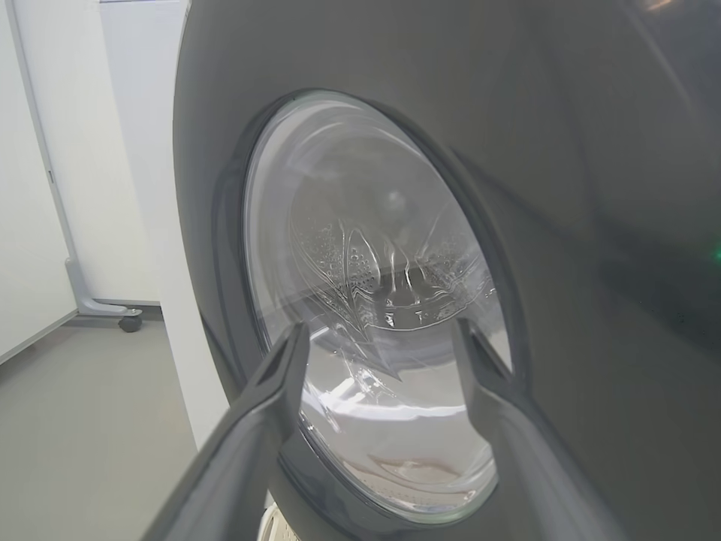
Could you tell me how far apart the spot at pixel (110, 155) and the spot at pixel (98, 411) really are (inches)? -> approximately 27.0 in
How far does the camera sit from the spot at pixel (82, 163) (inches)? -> approximately 42.0 in
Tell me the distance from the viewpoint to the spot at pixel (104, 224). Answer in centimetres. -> approximately 113.2 cm
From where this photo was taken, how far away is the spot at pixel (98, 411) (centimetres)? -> approximately 85.5 cm
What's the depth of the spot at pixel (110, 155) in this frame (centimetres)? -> approximately 105.4 cm
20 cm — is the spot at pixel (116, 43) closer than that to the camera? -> no
